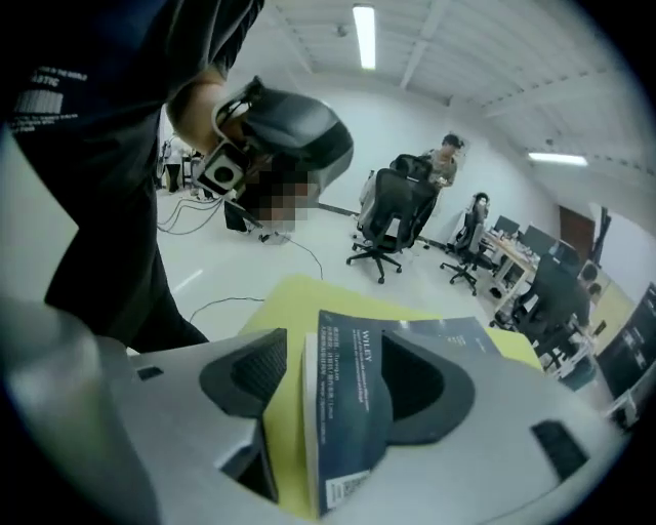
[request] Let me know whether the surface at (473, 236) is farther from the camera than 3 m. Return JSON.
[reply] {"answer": false}
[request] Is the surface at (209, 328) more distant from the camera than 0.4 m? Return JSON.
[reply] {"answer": true}
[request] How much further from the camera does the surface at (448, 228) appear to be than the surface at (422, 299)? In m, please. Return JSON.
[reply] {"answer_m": 1.31}
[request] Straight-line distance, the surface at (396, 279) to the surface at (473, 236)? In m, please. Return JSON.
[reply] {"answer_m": 1.22}
